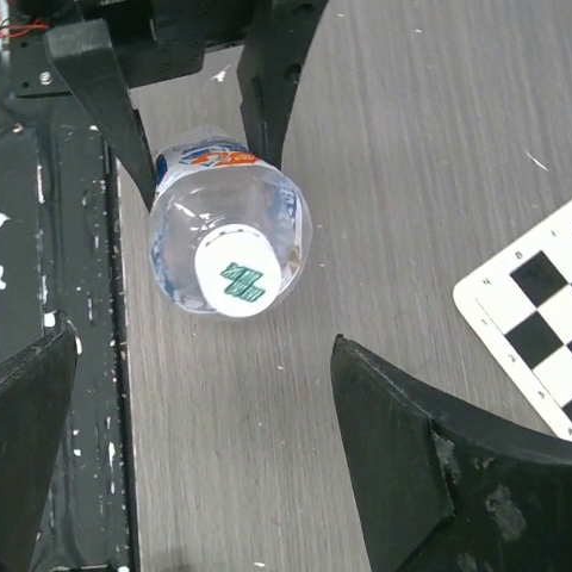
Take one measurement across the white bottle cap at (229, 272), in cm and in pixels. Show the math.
True size ~ 3.0 cm
Opposite edges: (199, 283), (277, 257)
Size in pixels = sqrt((277 - 199)**2 + (283 - 257)**2) = 82 px
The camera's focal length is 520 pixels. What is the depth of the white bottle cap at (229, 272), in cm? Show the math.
Depth = focal length * true size / size in pixels = 520 * 3.0 / 82 = 19.0 cm
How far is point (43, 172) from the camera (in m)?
0.46
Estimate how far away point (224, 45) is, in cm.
24.6
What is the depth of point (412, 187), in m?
0.45
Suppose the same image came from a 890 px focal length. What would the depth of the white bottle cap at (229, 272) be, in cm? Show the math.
Depth = focal length * true size / size in pixels = 890 * 3.0 / 82 = 32.6 cm
